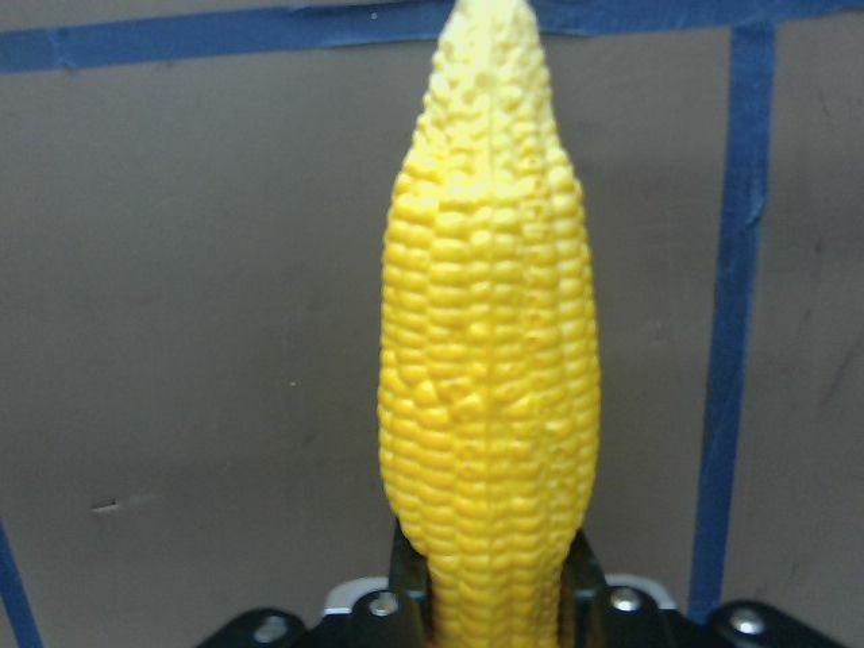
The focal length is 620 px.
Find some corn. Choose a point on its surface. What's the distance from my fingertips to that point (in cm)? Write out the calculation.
Where the fingertips would meet: at (483, 550), depth ≈ 16.0 cm
Corn: at (490, 385), depth ≈ 11.3 cm
Ahead = object depth - fingertip depth = 11.3 - 16.0 = -4.7 cm
Right of the fingertips ≈ -0.2 cm
Down from the fingertips ≈ -4.7 cm
Total distance = √(ahead² + right² + down²) = √((-4.7)² + (-0.2)² + (-4.7)²) = 6.6 cm
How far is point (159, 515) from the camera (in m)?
0.206
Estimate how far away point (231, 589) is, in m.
0.213
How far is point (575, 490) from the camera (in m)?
0.125
